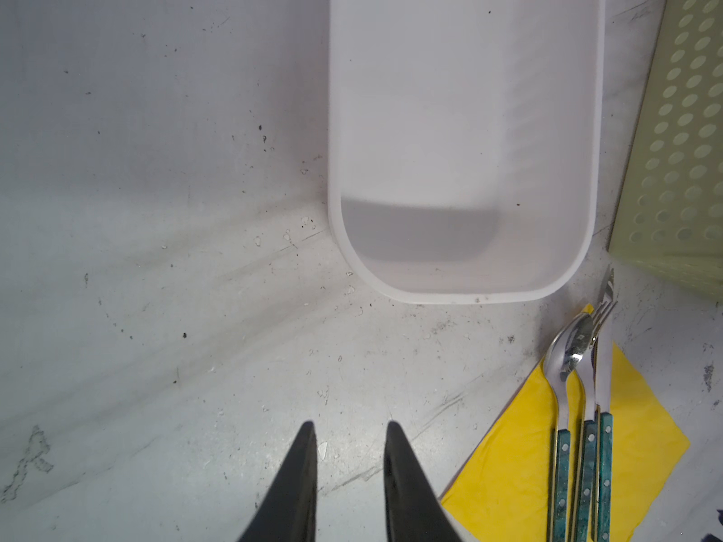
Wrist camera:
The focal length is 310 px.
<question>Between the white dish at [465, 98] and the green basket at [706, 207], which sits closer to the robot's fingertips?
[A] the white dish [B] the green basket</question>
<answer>[A]</answer>
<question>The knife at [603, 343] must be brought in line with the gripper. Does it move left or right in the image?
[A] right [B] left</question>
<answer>[B]</answer>
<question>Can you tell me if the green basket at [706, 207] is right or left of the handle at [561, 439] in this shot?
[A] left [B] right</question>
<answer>[B]</answer>
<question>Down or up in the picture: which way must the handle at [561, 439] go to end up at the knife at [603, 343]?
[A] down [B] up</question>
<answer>[B]</answer>
